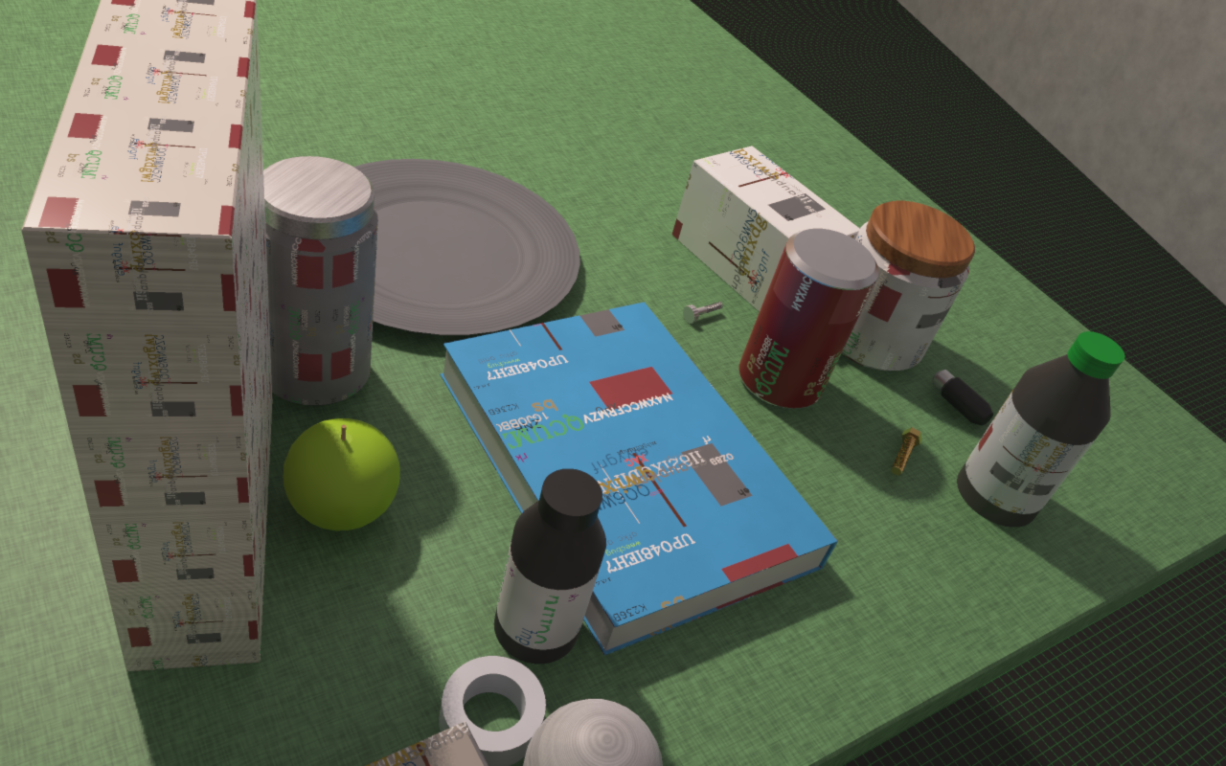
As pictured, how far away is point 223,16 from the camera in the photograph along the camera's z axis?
446 millimetres

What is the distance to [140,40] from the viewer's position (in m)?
0.42

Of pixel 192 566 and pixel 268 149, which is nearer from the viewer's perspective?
pixel 192 566

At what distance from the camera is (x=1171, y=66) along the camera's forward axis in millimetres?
2868

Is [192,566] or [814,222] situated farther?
[814,222]

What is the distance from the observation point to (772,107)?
110.2 centimetres

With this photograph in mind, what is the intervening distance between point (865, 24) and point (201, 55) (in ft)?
12.11

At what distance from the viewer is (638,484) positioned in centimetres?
62.4

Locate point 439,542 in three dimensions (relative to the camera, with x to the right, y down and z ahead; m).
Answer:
(-0.103, 0.095, 0.598)

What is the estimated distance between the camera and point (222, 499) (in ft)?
1.41

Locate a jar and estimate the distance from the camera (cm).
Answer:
(908, 282), 73.9 cm

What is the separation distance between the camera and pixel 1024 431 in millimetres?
657

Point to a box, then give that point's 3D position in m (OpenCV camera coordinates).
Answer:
[748, 217], at (0.108, -0.132, 0.803)

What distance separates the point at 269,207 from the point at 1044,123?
3291 millimetres

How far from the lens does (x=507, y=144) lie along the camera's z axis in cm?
93.7

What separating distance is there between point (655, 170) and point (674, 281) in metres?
0.17

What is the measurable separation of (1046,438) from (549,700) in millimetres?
358

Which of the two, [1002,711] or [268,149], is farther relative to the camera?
[1002,711]

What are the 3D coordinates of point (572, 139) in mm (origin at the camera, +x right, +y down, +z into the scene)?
(-39, -234, 967)
